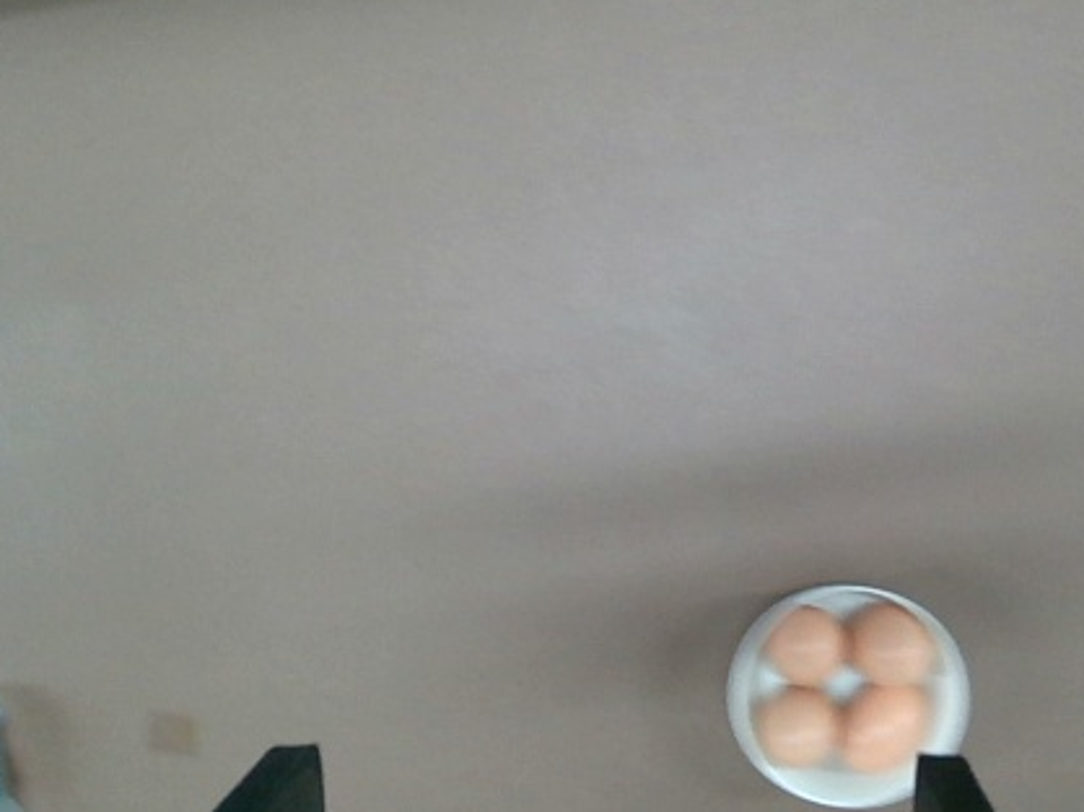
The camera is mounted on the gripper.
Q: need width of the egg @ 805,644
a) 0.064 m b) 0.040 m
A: b)
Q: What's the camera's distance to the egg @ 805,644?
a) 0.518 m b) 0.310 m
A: a)
